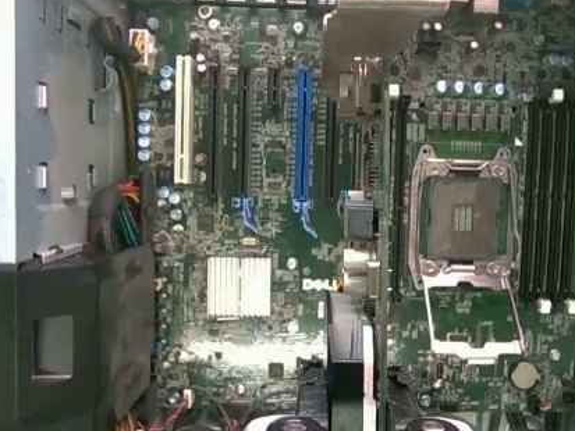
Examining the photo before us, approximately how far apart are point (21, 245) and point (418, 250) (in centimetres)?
25.0

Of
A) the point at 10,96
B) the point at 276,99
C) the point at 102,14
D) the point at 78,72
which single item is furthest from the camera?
the point at 276,99

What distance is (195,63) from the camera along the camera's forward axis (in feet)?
1.255

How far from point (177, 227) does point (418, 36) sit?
0.215 metres

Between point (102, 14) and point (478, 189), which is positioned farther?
point (478, 189)

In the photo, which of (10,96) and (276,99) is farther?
(276,99)

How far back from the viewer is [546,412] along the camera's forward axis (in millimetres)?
394

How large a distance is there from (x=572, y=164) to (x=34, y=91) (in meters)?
0.343

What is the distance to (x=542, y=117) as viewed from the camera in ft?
1.234

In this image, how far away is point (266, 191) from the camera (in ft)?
1.274

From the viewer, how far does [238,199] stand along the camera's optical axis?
379mm

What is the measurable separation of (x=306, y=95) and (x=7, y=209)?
0.203m

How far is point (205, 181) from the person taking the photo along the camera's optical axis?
0.388m

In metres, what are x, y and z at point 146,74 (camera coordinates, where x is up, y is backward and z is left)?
(0.098, -0.385, 0.096)

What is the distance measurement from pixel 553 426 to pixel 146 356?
0.306 m

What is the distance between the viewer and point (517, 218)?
1.256 ft

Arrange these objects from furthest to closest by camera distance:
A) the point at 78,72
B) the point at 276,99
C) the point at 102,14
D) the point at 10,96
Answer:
1. the point at 276,99
2. the point at 102,14
3. the point at 78,72
4. the point at 10,96

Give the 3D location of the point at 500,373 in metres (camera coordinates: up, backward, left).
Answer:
(-0.116, -0.392, -0.157)

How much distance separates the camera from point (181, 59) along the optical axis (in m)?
0.371

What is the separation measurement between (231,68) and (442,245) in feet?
0.632

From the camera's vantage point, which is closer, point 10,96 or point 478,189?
point 10,96

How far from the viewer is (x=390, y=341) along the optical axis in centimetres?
39.2

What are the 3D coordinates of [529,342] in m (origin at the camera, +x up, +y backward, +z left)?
(-0.094, -0.390, -0.178)
